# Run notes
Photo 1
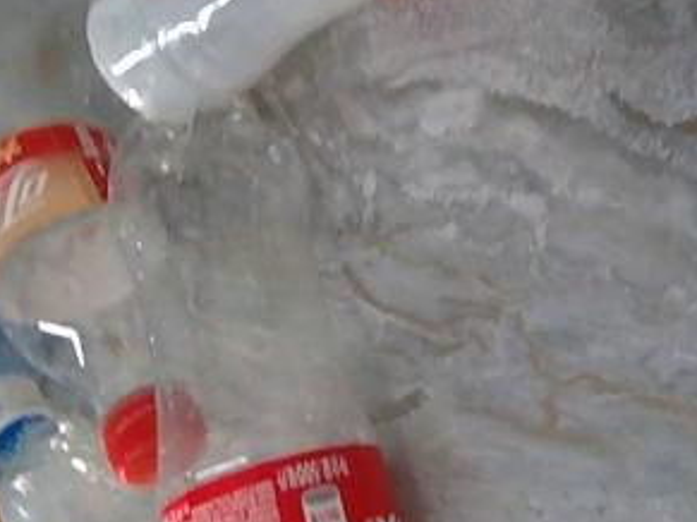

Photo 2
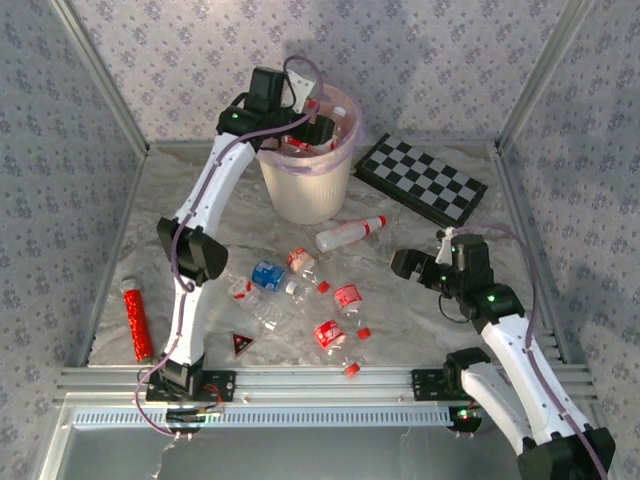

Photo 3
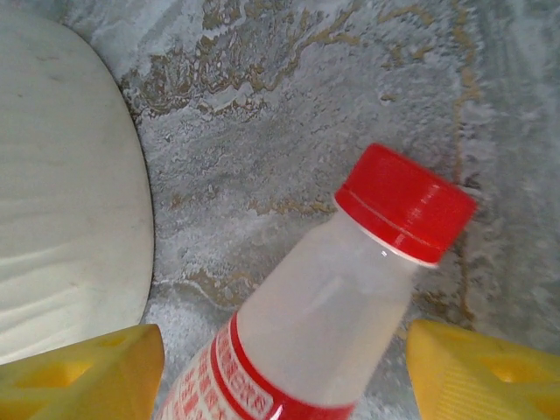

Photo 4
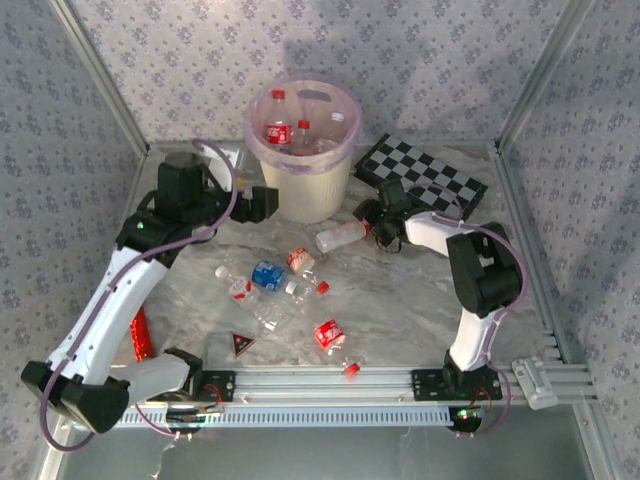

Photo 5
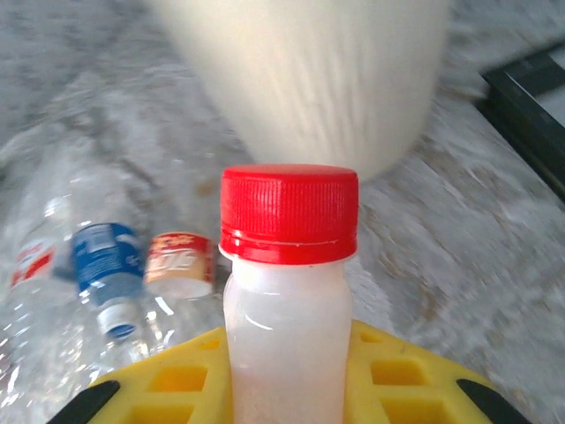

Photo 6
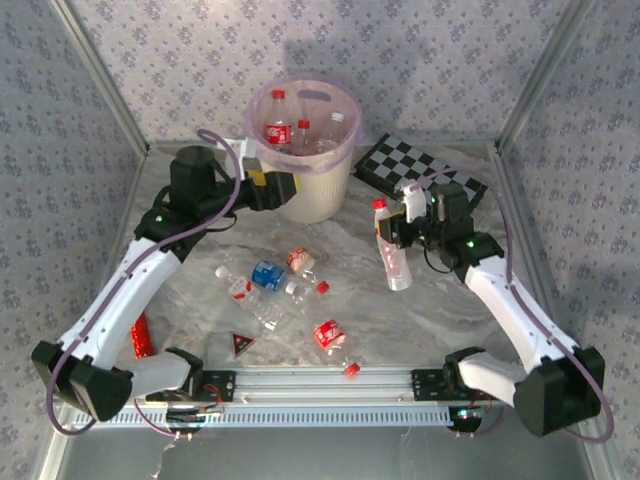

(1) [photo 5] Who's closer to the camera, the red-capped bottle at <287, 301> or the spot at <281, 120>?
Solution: the red-capped bottle at <287, 301>
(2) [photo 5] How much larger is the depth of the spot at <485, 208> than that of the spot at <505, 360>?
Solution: 6.0 cm
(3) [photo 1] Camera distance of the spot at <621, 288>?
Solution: 24.5 cm
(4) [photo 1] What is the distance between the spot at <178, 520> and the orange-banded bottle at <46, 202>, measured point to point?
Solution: 12.5 cm
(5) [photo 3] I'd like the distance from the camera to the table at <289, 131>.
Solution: 12.0 cm
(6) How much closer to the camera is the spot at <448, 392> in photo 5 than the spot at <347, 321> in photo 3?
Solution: 2.2 cm
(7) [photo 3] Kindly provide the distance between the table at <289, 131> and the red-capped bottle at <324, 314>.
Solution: 6.6 cm
